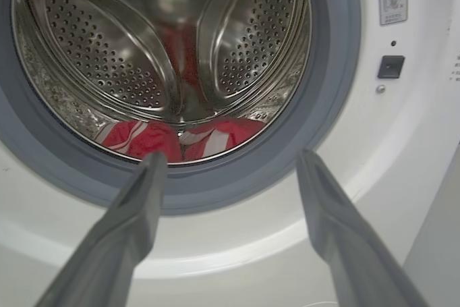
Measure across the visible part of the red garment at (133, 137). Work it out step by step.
Physical size ≈ 13.4 cm
Edge pixels: (98, 134), (179, 143)
Apparent size = √((179 − 98)² + (143 − 134)²) = 81 px
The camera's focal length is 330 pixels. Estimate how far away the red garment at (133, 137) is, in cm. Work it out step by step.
Depth = focal length × physical size / apparent size = 330 × 13.4 / 81 = 54.6 cm
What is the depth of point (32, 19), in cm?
61.2
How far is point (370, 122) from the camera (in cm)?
35.2
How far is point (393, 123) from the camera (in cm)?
35.3
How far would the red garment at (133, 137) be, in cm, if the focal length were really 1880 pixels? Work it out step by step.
Depth = focal length × physical size / apparent size = 1880 × 13.4 / 81 = 311.0 cm
